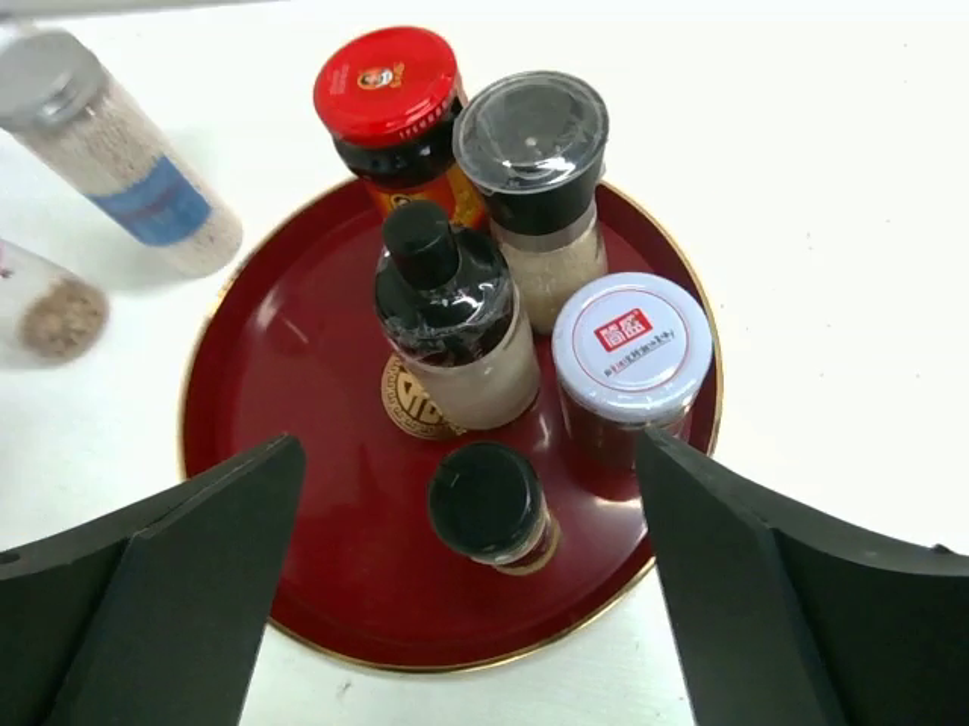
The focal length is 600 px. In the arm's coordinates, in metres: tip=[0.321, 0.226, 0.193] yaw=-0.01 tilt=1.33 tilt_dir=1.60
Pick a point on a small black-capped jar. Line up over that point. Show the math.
Small black-capped jar: pixel (486, 499)
Going straight down, the gripper lands at: (509, 503)
Offset right in the picture ≈ -0.008 m
Offset up in the picture ≈ 0.002 m
Picture right, in the arm's axes = (cos(yaw), sin(yaw)) = (cos(-0.01), sin(-0.01)) = (1.000, -0.010)
Picture up, in the arm's axes = (-sin(yaw), cos(yaw)) = (0.010, 1.000)
Move = offset right * picture right + offset up * picture up = -0.008 * (1.000, -0.010) + 0.002 * (0.010, 1.000) = (-0.008, 0.002) m
Target = tip + move = (0.321, 0.226) + (-0.008, 0.002) = (0.313, 0.228) m
Distance to move = sqrt((-0.008)^2 + 0.002^2) = 0.008 m
Already lined up (within 0.02 m)? 0.008 < 0.02, so yes
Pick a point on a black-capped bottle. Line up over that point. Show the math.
Black-capped bottle: pixel (451, 316)
Going straight down, the gripper lands at: (509, 503)
Offset right in the picture ≈ -0.019 m
Offset up in the picture ≈ 0.072 m
Picture right, in the arm's axes = (cos(yaw), sin(yaw)) = (cos(-0.01), sin(-0.01)) = (1.000, -0.010)
Picture up, in the arm's axes = (-sin(yaw), cos(yaw)) = (0.010, 1.000)
Move = offset right * picture right + offset up * picture up = -0.019 * (1.000, -0.010) + 0.072 * (0.010, 1.000) = (-0.018, 0.072) m
Target = tip + move = (0.321, 0.226) + (-0.018, 0.072) = (0.303, 0.298) m
Distance to move = sqrt((-0.018)^2 + 0.072^2) = 0.074 m
Already lined up (within 0.02 m)? 0.074 >= 0.02, so no
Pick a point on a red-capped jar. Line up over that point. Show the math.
Red-capped jar: pixel (388, 94)
Going straight down, the gripper lands at: (509, 503)
Offset right in the picture ≈ -0.042 m
Offset up in the picture ≈ 0.169 m
Picture right, in the arm's axes = (cos(yaw), sin(yaw)) = (cos(-0.01), sin(-0.01)) = (1.000, -0.010)
Picture up, in the arm's axes = (-sin(yaw), cos(yaw)) = (0.010, 1.000)
Move = offset right * picture right + offset up * picture up = -0.042 * (1.000, -0.010) + 0.169 * (0.010, 1.000) = (-0.040, 0.169) m
Target = tip + move = (0.321, 0.226) + (-0.040, 0.169) = (0.281, 0.395) m
Distance to move = sqrt((-0.040)^2 + 0.169^2) = 0.174 m
Already lined up (within 0.02 m)? 0.174 >= 0.02, so no
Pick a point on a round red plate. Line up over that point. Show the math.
Round red plate: pixel (294, 359)
Going straight down, the gripper lands at: (509, 503)
Offset right in the picture ≈ -0.148 m
Offset up in the picture ≈ 0.122 m
Picture right, in the arm's axes = (cos(yaw), sin(yaw)) = (cos(-0.01), sin(-0.01)) = (1.000, -0.010)
Picture up, in the arm's axes = (-sin(yaw), cos(yaw)) = (0.010, 1.000)
Move = offset right * picture right + offset up * picture up = -0.148 * (1.000, -0.010) + 0.122 * (0.010, 1.000) = (-0.147, 0.123) m
Target = tip + move = (0.321, 0.226) + (-0.147, 0.123) = (0.174, 0.349) m
Distance to move = sqrt((-0.147)^2 + 0.123^2) = 0.192 m
Already lined up (within 0.02 m)? 0.192 >= 0.02, so no
